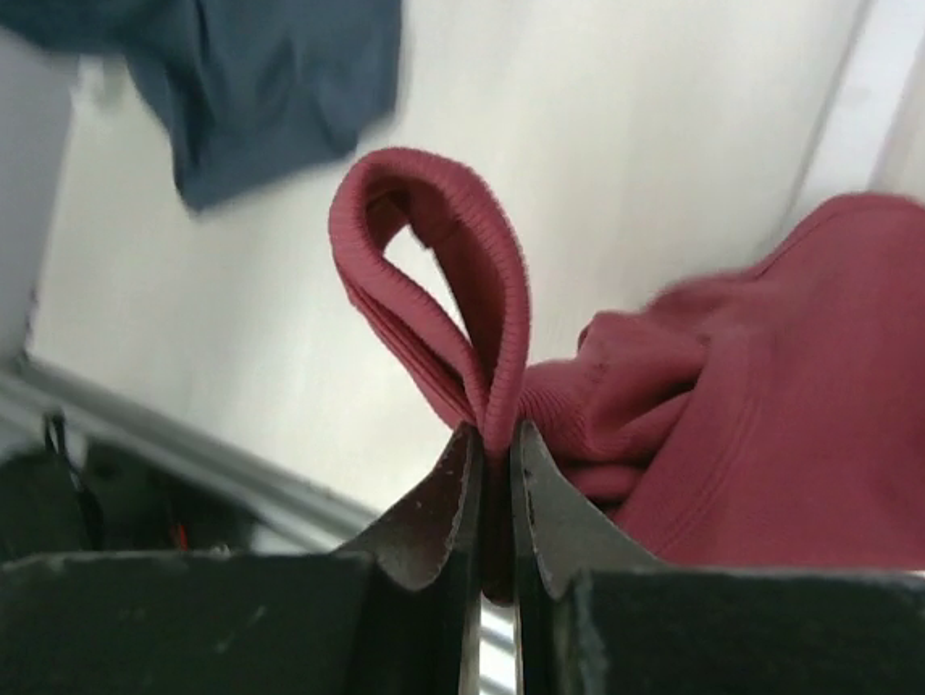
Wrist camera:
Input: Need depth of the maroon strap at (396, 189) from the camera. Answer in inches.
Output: About 4.9 inches.
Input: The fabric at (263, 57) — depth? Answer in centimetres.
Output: About 45.8 centimetres.
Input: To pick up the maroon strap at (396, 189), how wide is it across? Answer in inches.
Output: About 2.0 inches.
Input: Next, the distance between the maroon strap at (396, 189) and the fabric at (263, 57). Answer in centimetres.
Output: About 41.1 centimetres.
